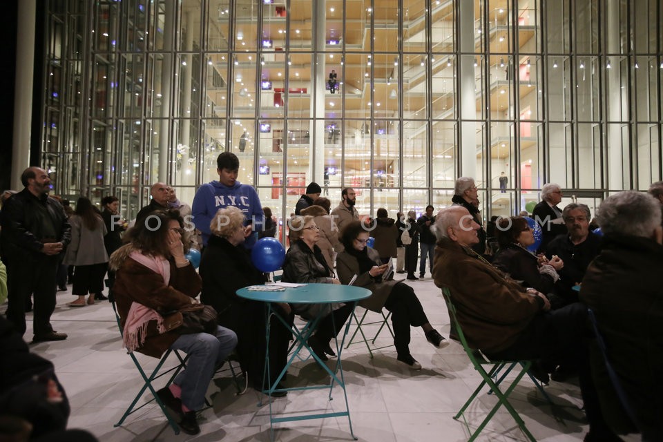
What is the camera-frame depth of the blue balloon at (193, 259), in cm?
472.3
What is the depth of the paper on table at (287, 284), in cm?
331.8
